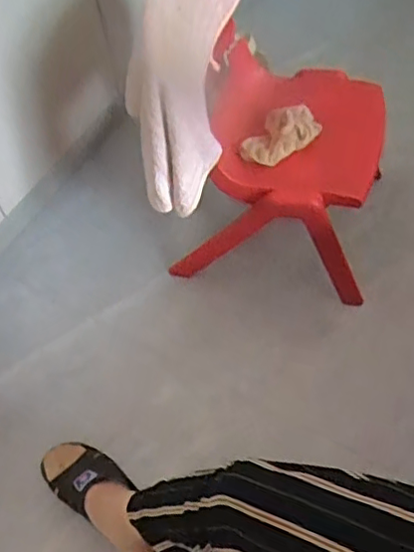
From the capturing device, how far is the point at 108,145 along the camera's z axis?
1237mm

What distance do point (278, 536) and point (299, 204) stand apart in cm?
55.4

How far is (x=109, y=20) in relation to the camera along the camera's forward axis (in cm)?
111.2

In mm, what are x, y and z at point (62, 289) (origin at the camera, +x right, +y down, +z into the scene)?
(-289, 28, 1215)

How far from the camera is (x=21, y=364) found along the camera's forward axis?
1.056 metres

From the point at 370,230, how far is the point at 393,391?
1.082 feet

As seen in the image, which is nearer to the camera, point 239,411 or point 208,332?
point 239,411

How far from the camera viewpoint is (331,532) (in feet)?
1.644

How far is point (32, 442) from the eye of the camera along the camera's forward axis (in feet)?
3.245

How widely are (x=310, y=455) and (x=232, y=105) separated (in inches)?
23.49

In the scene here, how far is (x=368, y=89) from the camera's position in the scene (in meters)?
1.008

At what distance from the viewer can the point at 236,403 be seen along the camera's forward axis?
101.1 cm

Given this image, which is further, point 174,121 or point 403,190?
point 403,190

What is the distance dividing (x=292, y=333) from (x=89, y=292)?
411 mm

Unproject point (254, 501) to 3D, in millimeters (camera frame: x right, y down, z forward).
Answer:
(43, 208, 546)

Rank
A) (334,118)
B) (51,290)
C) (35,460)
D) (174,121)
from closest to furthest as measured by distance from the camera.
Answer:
(174,121) < (35,460) < (334,118) < (51,290)

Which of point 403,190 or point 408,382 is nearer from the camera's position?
point 408,382

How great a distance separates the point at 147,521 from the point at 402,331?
2.011 feet

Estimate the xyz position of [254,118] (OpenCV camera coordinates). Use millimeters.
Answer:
(81, -268, 1047)

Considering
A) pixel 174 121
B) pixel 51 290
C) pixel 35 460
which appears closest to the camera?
pixel 174 121

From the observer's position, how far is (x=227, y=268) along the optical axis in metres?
1.099

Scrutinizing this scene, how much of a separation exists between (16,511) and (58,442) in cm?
12.2

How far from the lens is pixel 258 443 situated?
3.194 ft
